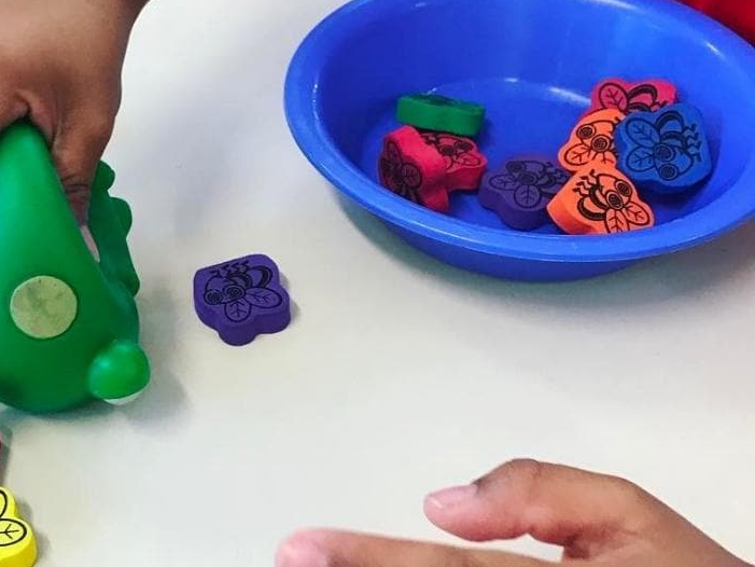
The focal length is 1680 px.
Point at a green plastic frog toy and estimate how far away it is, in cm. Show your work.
Position in the image: (36, 293)
Opposite edges: (33, 412), (42, 138)
Apparent span = sqrt((42 - 33)**2 + (412 - 138)**2) = 274 px
True span ~ 7.5 cm
Distance from the camera = focal length * true span / apparent span = 1680 * 7.5 / 274 = 46.0 cm
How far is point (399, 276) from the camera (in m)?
0.517
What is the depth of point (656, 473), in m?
0.452
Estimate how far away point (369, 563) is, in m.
0.360
